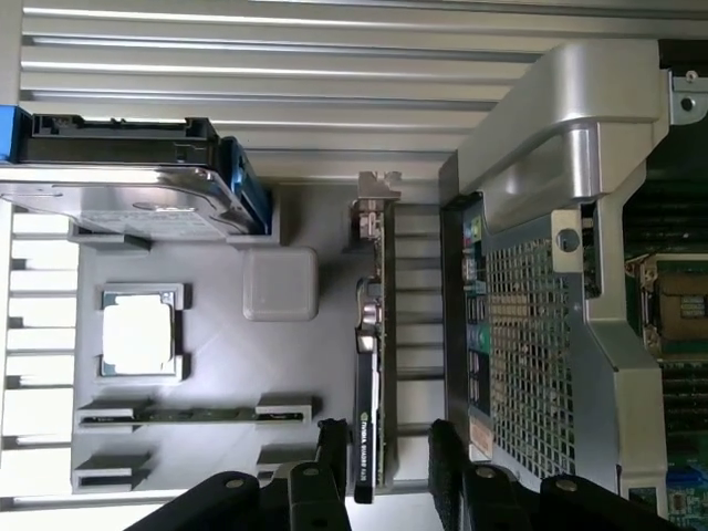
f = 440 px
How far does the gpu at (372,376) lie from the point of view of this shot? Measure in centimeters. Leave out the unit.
23.0
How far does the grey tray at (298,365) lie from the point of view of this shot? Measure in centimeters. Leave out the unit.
30.2
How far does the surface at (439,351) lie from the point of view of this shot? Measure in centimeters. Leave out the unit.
31.2
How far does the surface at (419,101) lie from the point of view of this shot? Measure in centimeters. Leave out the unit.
32.6
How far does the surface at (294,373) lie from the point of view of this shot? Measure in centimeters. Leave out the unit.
30.2
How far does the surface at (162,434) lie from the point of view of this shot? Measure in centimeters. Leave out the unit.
29.4
